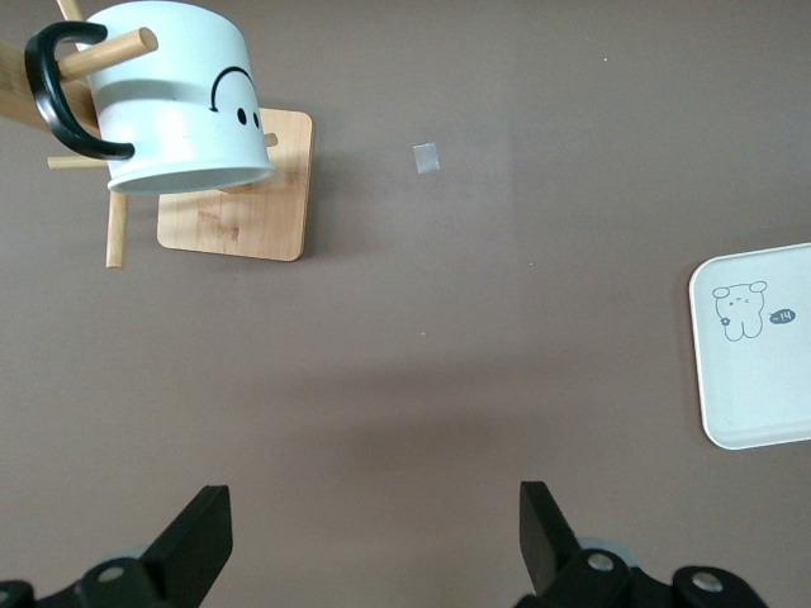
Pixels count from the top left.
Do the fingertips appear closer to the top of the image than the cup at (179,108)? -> No.
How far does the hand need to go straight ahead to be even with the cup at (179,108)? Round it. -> The cup at (179,108): 0.10 meters.
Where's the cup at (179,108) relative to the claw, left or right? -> Pretty sure it's left.
